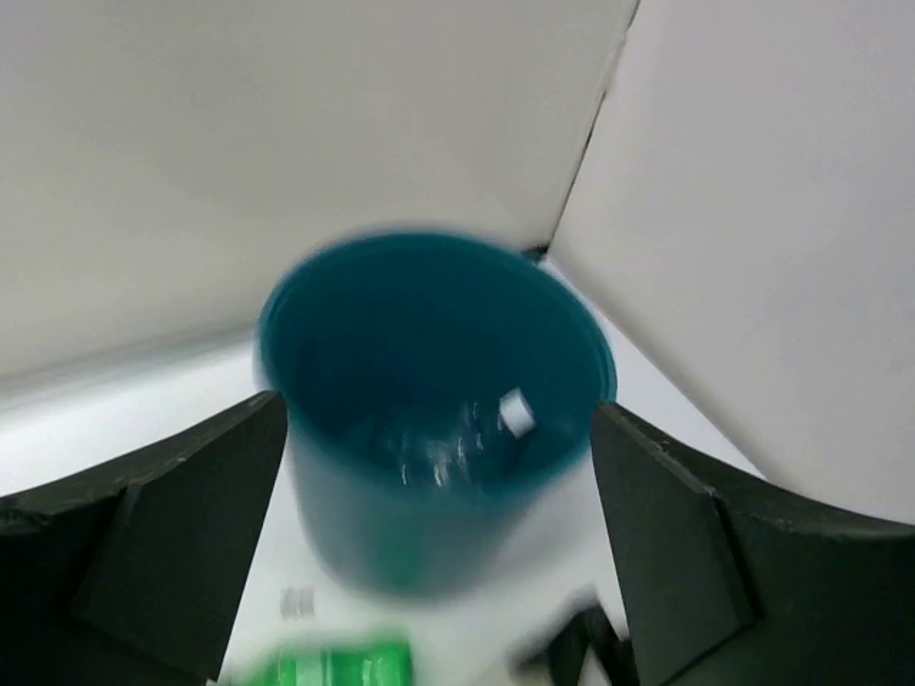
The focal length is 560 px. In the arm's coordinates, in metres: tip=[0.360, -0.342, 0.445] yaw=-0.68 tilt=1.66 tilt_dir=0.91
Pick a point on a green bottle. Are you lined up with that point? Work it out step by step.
Green bottle: at (379, 663)
Going straight down, the gripper lands: below the picture
Gap right in the picture ≈ 0.011 m
Gap up in the picture ≈ 0.036 m
Picture right, in the arm's axes = (cos(yaw), sin(yaw)) = (cos(-0.68), sin(-0.68)) = (0.778, -0.629)
Picture up, in the arm's axes = (-sin(yaw), cos(yaw)) = (0.629, 0.778)
Move = gap right * picture right + gap up * picture up = 0.011 * (0.778, -0.629) + 0.036 * (0.629, 0.778) = (0.031, 0.021) m
Target = tip + move = (0.360, -0.342) + (0.031, 0.021) = (0.391, -0.321) m
Length of the move = sqrt(0.031^2 + 0.021^2) = 0.037 m
Lined up (within 0.02 m)? 0.037 >= 0.02, so no
